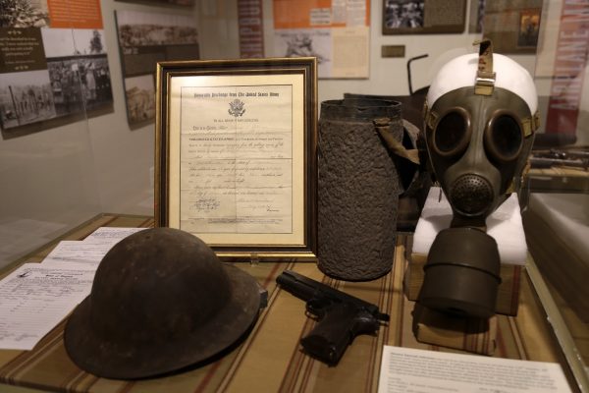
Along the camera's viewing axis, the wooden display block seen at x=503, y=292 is 97 centimeters out.
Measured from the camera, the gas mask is 92 centimeters away.
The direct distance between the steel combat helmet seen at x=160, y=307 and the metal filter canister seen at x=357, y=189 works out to 36 centimeters.
